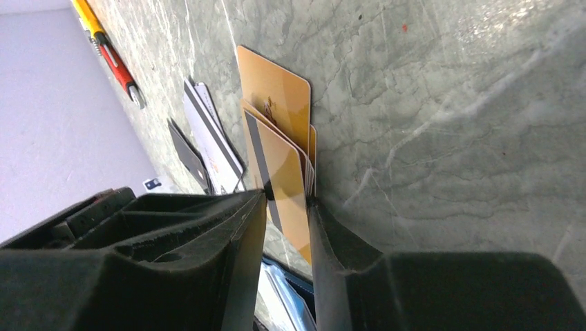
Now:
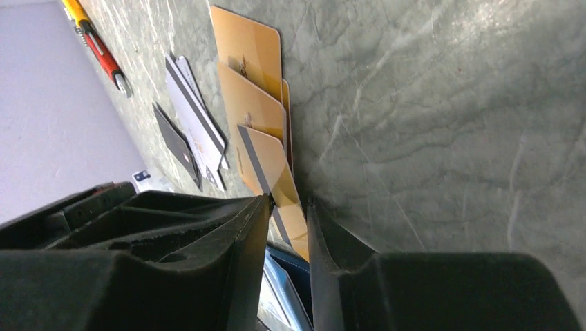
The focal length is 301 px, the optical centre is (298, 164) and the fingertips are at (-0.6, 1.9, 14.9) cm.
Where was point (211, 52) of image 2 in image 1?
[233, 84]
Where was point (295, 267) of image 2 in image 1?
[311, 294]
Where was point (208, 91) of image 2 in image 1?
[228, 118]
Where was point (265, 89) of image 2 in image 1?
[291, 131]
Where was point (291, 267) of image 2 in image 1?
[308, 295]
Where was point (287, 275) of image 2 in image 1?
[304, 303]
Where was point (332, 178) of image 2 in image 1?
[357, 222]
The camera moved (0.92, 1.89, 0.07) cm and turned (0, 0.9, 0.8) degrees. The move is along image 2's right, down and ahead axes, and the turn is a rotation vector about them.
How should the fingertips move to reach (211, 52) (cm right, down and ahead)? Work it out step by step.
In image 1: (233, 84)
Lens distortion: small
With the camera's turn undone = (233, 84) rotated by (0, -0.9, -0.8) degrees = (227, 85)
Parallax in y = 85 − 52 = 33 px
Pixels from centre = 85 − 164 = -79 px
Depth = (focal length × move down − pixels from centre × move ahead) ÷ parallax = (301 × 1.89 − (-79) × 0.07) ÷ 33 = (568.89 − (-5.53)) ÷ 33 = 574.42 ÷ 33 = 17.4 cm
Right of the camera = (x − centre x) × depth ÷ focal length = (211 − 298) × 17.4 ÷ 301 = -5.0 cm
Down from the camera = (y − centre y) × depth ÷ focal length = (52 − 164) × 17.4 ÷ 301 = -6.5 cm
Offset = (right, down, depth) − fingertips = (-5.0, -6.5, 17.4) − (-0.6, 1.9, 14.9) = (-4.4, -8.4, 2.5) cm
Would the fingertips close on that exact spot? no
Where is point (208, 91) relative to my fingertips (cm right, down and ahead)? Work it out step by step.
In image 1: (228, 118)
Lens distortion: small
With the camera's turn undone = (228, 118) rotated by (0, -0.9, -0.8) degrees = (222, 119)
Parallax in y = 119 − 91 = 28 px
Pixels from centre = 119 − 164 = -45 px
Depth = (focal length × move down − pixels from centre × move ahead) ÷ parallax = (301 × 1.89 − (-45) × 0.07) ÷ 28 = (568.89 − (-3.15)) ÷ 28 = 572.04 ÷ 28 = 20.4 cm
Right of the camera = (x − centre x) × depth ÷ focal length = (208 − 298) × 20.4 ÷ 301 = -6.1 cm
Down from the camera = (y − centre y) × depth ÷ focal length = (91 − 164) × 20.4 ÷ 301 = -4.9 cm
Offset = (right, down, depth) − fingertips = (-6.1, -4.9, 20.4) − (-0.6, 1.9, 14.9) = (-5.5, -6.8, 5.5) cm
Would the fingertips close on that exact spot? no
